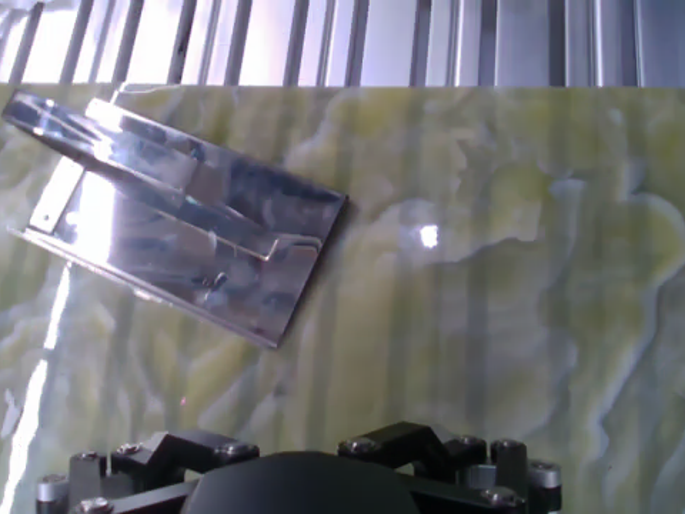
From the viewpoint of this photo, the spot at 401,360 is 0.340 m away.
Measured in 3D, the distance from the spot at 263,110 to the spot at 239,100 is 0.018 m.
The spot at 239,100 lies at roughly 0.407 m from the camera.
In this photo, of the spot at 281,54 and the spot at 651,314, the more distant one is the spot at 281,54.
The distance from the camera to the spot at 577,273 is 0.342 m.
Looking through the camera, the spot at 434,129 is about 0.381 m away.
The spot at 263,110 is at a depth of 0.402 m.
